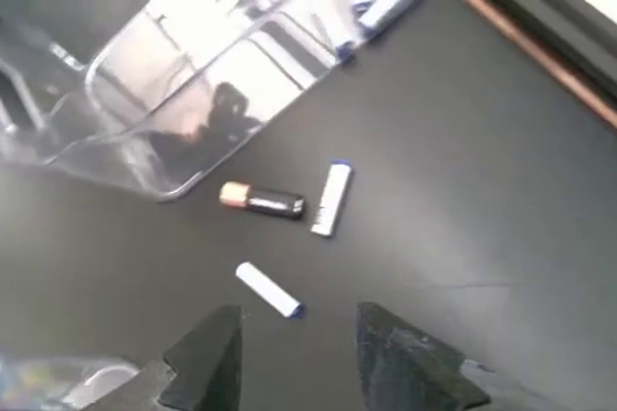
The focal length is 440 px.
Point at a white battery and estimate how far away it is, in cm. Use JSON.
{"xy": [262, 285], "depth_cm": 25.4}
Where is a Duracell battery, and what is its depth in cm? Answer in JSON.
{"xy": [273, 203], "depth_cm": 26.0}
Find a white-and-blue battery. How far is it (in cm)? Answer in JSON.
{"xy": [376, 25], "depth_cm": 26.0}
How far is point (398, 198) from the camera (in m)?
0.24
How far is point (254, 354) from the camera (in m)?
0.26
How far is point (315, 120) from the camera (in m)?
0.27
